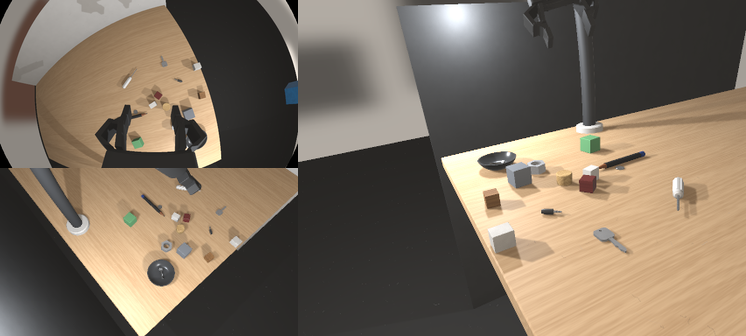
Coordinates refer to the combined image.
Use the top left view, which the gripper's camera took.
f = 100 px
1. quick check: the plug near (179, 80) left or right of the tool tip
Right.
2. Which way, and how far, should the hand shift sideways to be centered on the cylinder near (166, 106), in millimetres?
Right: 61 mm.
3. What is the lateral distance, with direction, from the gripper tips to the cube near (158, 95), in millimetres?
Right: 27 mm.
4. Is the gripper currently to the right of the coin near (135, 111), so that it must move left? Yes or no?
Yes.
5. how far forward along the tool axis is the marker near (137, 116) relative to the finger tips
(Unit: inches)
Roughly 7.2 in.
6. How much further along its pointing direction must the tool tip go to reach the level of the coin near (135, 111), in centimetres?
Roughly 20.2 cm.
